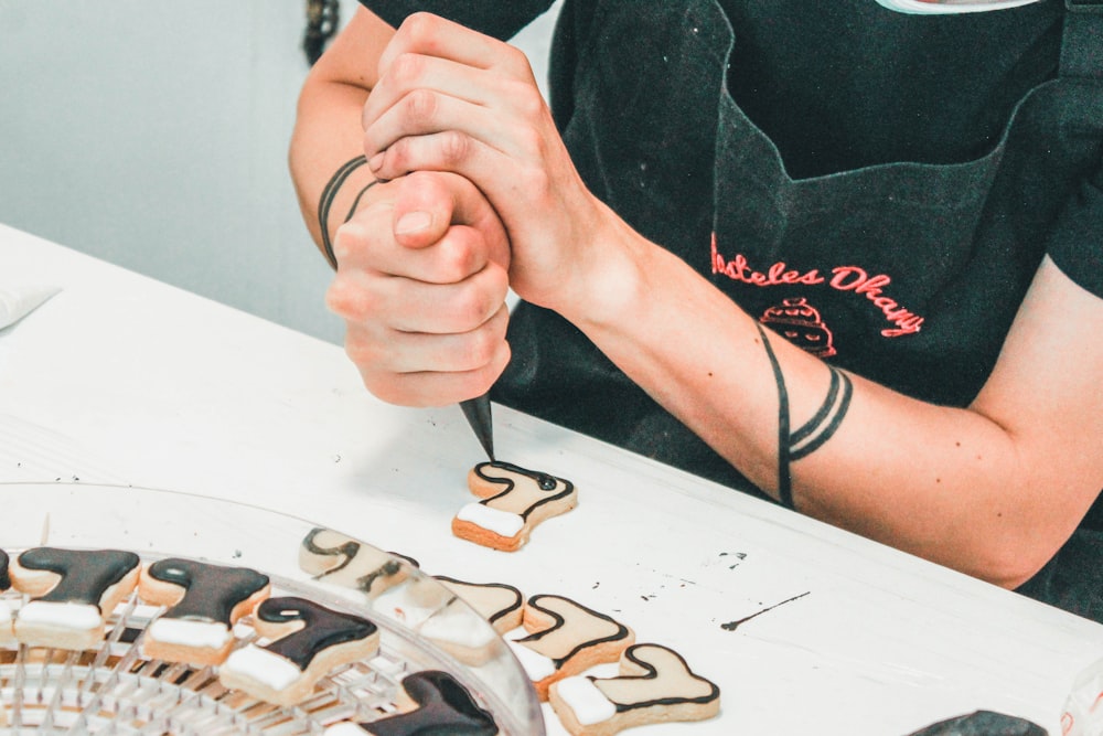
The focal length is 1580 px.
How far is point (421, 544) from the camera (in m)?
0.711
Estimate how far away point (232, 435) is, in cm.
77.2
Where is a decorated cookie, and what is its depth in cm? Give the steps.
Location: (296, 649)
Opposite edges: (218, 679), (370, 621)
Apparent size = sqrt((370 - 218)^2 + (679 - 621)^2) = 163 px
True size: about 6.0 cm
Depth = focal length * true size / apparent size = 1580 * 6.0 / 163 = 58.2 cm
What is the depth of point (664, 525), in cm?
74.1
